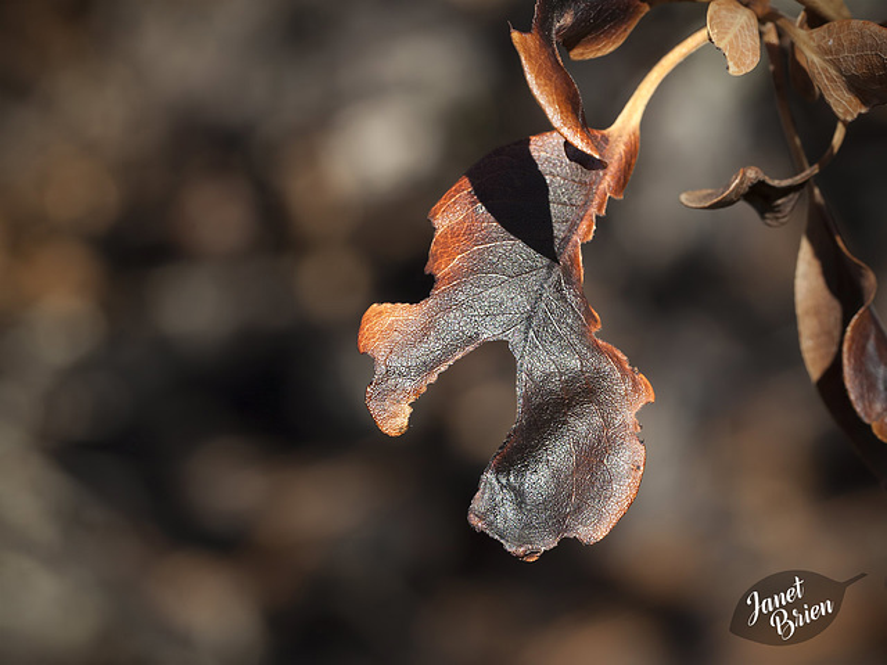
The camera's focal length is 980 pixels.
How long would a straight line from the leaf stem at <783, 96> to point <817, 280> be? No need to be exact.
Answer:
around 3 centimetres
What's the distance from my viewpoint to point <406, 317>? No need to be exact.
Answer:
around 12 centimetres
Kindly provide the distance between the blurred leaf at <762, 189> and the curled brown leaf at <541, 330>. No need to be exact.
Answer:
around 3 centimetres
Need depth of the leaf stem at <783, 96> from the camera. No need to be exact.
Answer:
around 14 centimetres
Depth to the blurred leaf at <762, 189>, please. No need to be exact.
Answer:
around 13 centimetres
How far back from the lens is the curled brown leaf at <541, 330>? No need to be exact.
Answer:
around 12 centimetres
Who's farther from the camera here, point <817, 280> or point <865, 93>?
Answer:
point <817, 280>
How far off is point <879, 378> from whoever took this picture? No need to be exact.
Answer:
around 13 centimetres
